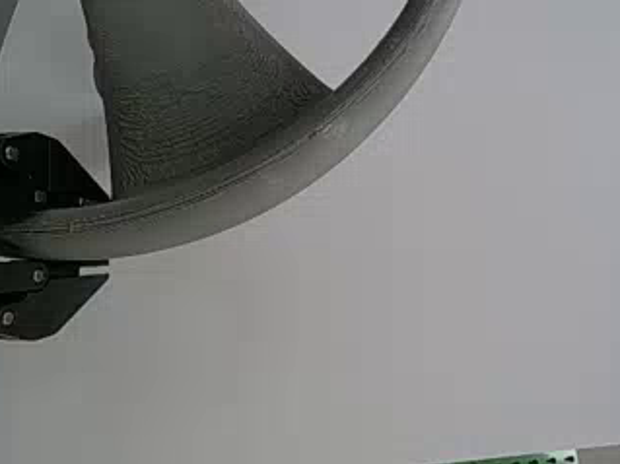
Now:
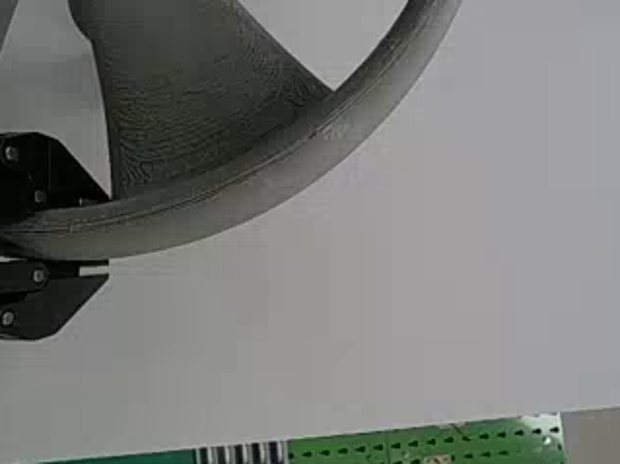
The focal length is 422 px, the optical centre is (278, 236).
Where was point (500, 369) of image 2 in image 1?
[503, 408]
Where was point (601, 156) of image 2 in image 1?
[590, 201]
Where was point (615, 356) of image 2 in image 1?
[614, 393]
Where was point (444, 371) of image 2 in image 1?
[448, 411]
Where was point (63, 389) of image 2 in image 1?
[82, 432]
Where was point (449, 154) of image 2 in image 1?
[446, 202]
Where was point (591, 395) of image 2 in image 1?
[593, 432]
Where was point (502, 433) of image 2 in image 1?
[515, 463]
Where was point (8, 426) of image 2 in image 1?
out of view
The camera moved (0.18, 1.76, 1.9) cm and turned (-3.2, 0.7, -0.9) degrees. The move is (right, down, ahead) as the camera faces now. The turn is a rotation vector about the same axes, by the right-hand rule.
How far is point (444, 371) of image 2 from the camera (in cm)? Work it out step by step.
In image 1: (448, 411)
Lens distortion: small
Without the rotation = (448, 411) rotated by (3.2, -0.7, 0.9) degrees = (436, 386)
Parallax in y = 386 - 371 = 15 px
Pixels from centre = 386 - 236 = 150 px
Depth = (focal length × move down - pixels from centre × move ahead) / parallax = (422 × 1.76 - 150 × 1.9) / 15 = (742.72 - 285) / 15 = 457.72 / 15 = 30.5 cm
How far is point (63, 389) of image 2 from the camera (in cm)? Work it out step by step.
In image 1: (82, 432)
Lens distortion: small
Without the rotation = (82, 432) rotated by (3.2, -0.7, 0.9) degrees = (78, 402)
Parallax in x = 78 - 63 = 15 px
Pixels from centre = 78 - 278 = -200 px
Depth = (focal length × move right - pixels from centre × move ahead) / parallax = (422 × 0.18 - (-200) × 1.9) / 15 = (75.96 - (-380)) / 15 = 455.96 / 15 = 30.4 cm
